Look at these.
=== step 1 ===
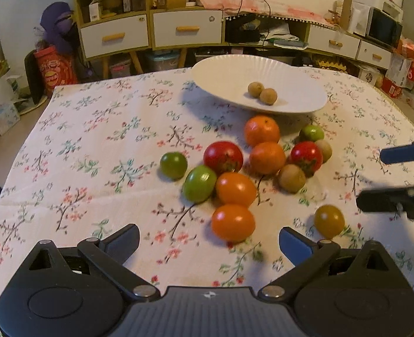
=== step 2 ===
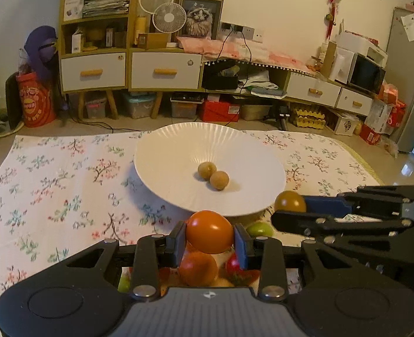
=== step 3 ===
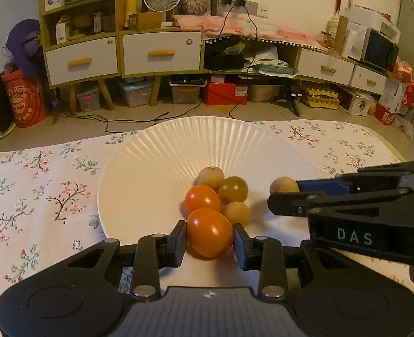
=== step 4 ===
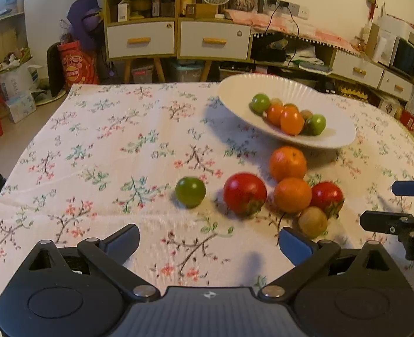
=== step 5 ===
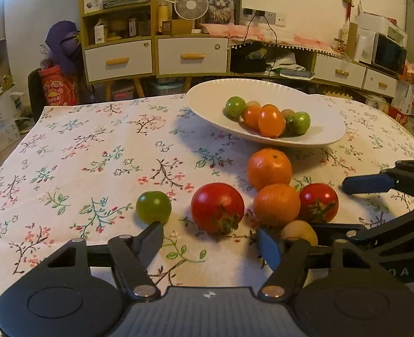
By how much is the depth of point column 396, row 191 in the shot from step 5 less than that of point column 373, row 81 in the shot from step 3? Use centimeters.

99.0

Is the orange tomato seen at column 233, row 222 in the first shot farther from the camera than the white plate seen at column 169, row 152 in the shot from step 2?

No.

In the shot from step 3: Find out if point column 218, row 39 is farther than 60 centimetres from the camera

Yes.

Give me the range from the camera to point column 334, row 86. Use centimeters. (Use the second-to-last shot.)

118.1

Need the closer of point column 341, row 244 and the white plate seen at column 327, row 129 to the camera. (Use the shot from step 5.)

point column 341, row 244

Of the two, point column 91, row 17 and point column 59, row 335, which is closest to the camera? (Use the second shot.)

point column 59, row 335

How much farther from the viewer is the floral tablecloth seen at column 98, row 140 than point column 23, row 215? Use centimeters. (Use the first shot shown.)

8.2

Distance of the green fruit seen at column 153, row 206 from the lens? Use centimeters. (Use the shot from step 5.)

15.7

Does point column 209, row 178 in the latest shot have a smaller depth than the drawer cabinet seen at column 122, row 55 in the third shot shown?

Yes.

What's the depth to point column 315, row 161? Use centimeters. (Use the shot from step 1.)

20.7

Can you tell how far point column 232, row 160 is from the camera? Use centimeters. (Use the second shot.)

35.4

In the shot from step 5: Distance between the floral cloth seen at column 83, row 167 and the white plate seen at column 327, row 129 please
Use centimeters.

29.8

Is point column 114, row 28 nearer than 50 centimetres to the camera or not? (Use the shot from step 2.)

No.

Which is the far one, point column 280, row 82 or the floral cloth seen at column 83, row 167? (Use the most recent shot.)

point column 280, row 82

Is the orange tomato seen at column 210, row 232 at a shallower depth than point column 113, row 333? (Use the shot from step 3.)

No.

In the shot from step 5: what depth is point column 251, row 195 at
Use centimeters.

19.5

